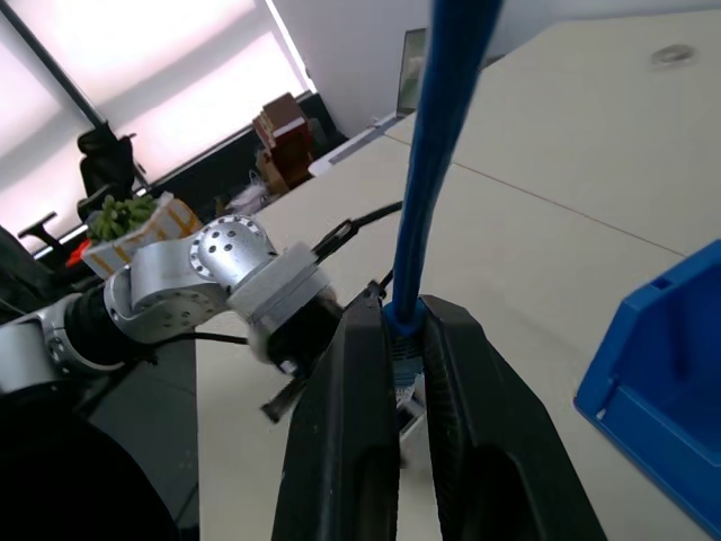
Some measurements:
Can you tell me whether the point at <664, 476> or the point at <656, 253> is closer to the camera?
the point at <664, 476>
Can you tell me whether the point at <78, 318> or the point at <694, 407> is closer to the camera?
the point at <694, 407>
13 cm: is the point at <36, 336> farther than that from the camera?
yep
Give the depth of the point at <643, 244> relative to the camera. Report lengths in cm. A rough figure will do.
32 cm
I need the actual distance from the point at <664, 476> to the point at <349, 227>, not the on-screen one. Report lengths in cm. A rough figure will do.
23 cm
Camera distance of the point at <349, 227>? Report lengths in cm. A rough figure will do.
32 cm
